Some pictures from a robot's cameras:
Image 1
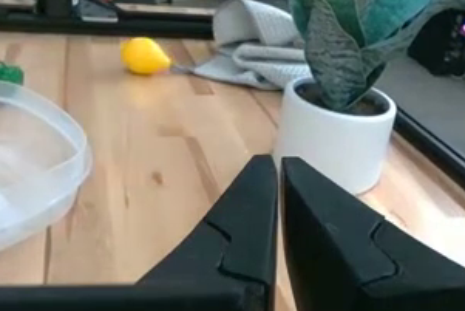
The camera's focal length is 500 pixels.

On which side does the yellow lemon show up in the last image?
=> Left.
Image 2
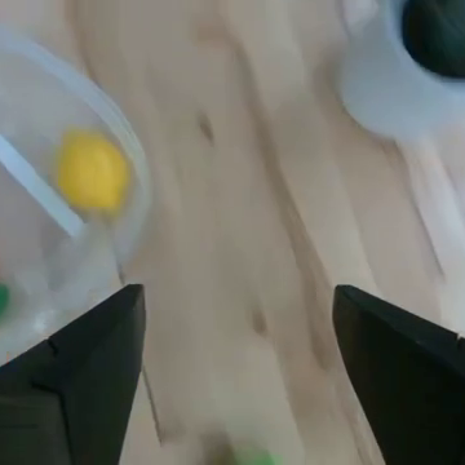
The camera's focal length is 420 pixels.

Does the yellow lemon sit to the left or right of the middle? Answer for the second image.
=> Left.
